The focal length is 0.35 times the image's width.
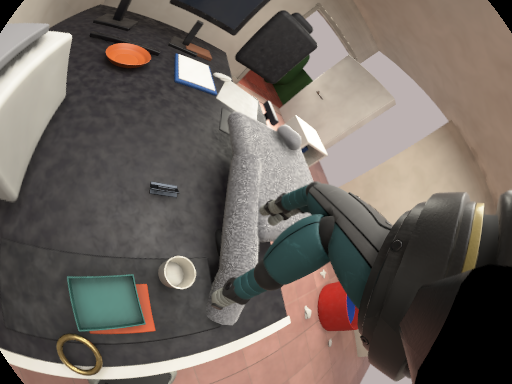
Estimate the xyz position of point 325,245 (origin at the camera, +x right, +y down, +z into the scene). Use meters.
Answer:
(0.030, 0.023, 0.071)

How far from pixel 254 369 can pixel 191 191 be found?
1631 mm

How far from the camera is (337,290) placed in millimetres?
1921

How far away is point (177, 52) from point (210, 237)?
133.5cm

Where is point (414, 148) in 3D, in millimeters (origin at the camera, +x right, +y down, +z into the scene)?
(2599, -713, 2115)

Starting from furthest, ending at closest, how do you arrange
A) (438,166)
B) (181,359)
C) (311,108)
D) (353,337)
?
(311,108) → (353,337) → (438,166) → (181,359)

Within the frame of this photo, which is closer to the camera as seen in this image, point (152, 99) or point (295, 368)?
point (152, 99)

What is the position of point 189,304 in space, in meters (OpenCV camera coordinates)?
(-0.192, 0.325, 0.430)

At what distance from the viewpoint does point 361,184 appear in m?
2.807

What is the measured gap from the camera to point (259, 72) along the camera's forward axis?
1590 mm

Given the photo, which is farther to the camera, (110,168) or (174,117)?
(174,117)

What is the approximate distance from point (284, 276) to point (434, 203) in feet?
0.226

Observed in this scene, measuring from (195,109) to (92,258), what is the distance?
81.9cm

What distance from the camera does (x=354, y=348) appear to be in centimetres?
207.4

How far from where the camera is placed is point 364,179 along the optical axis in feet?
9.101

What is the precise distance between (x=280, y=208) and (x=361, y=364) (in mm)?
4432

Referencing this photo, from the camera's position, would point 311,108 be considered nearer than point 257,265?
No

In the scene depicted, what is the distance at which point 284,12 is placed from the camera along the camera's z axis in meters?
1.012

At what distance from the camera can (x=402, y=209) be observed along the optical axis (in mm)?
2209

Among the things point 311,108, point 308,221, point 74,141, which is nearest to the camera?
point 308,221

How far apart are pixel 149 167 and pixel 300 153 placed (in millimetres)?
831

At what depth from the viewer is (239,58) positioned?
4.612 ft

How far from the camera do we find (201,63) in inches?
42.21
